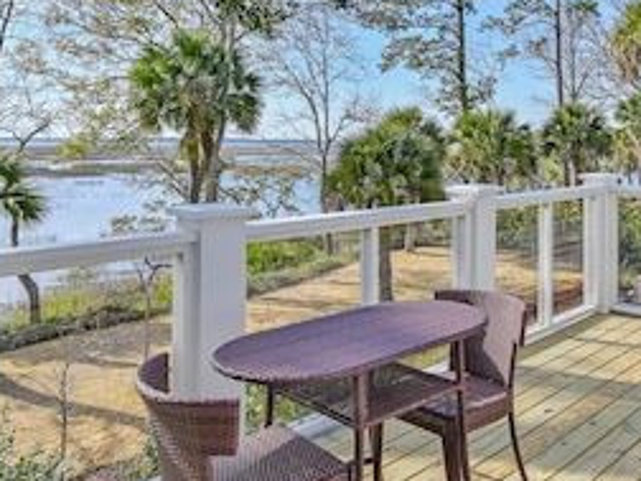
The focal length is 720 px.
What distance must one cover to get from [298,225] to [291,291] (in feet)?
1.91

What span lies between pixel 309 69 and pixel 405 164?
614 centimetres

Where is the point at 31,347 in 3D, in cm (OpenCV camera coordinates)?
(-112, 41, 329)

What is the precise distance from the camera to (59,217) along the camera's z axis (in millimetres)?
14190

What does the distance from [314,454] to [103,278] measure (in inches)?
50.5

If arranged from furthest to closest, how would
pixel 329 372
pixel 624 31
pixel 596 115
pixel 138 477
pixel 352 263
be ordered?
pixel 596 115
pixel 624 31
pixel 352 263
pixel 138 477
pixel 329 372

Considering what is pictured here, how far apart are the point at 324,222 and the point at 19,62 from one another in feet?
37.4

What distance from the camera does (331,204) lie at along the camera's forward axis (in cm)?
1490

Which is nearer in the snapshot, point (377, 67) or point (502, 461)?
point (502, 461)

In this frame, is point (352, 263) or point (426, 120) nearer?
point (352, 263)

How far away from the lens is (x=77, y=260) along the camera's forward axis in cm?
277

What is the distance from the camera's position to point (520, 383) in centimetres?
419

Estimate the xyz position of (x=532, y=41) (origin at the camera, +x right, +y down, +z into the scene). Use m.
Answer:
(5.69, -5.31, 18.15)

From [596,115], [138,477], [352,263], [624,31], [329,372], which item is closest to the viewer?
[329,372]

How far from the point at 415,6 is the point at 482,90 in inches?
108

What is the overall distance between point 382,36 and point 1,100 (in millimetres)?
8703

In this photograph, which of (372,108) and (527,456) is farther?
(372,108)

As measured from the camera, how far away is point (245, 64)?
11.6 meters

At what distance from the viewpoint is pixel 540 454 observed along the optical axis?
3291mm

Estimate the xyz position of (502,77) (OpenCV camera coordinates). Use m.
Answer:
(4.85, -4.33, 18.25)

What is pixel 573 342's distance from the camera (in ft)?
15.9

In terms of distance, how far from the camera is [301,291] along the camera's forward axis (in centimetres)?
385

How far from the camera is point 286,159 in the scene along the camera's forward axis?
54.8ft
